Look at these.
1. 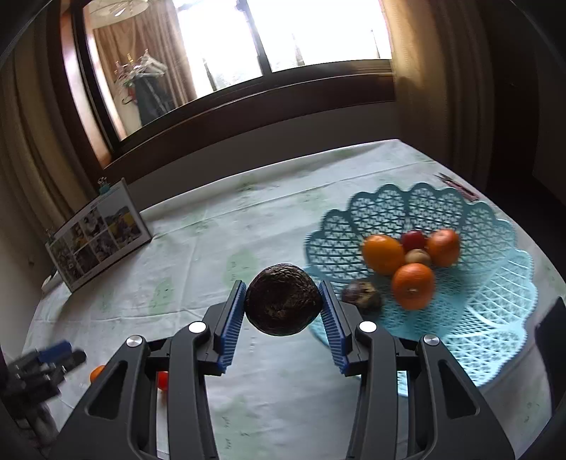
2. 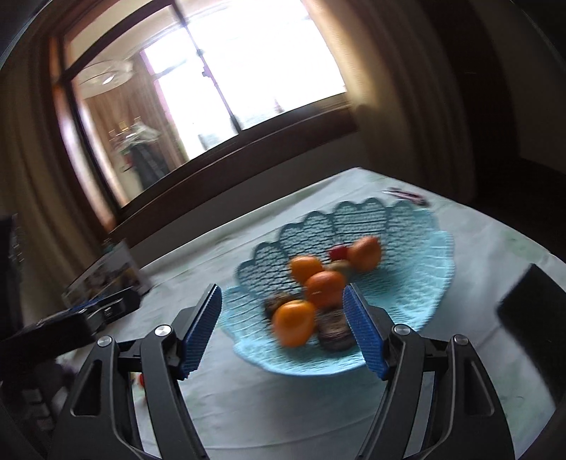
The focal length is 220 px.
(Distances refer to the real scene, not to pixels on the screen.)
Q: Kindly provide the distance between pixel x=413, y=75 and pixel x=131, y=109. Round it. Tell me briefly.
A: I'd say 1.85m.
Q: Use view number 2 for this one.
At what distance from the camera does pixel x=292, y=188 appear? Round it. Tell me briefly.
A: I'd estimate 0.81m.
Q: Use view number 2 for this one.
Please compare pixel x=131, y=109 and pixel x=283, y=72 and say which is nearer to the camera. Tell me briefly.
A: Pixel x=283, y=72 is nearer the lens.
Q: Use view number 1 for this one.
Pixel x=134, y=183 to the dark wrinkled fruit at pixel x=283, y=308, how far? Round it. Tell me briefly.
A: 0.85m
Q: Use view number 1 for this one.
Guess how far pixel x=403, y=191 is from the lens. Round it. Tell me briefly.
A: Pixel x=403, y=191 sits about 0.22m away.
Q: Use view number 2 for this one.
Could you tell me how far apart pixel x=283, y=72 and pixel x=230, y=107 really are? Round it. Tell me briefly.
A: Just about 0.28m.
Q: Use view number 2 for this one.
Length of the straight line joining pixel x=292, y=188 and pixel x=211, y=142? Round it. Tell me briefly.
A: Around 0.41m.
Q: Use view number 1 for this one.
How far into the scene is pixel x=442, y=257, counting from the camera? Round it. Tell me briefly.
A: Approximately 0.17m.
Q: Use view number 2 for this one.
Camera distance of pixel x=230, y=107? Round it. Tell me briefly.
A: It's about 0.77m away.
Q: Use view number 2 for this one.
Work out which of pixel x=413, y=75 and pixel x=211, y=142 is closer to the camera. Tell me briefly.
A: Pixel x=413, y=75 is in front.
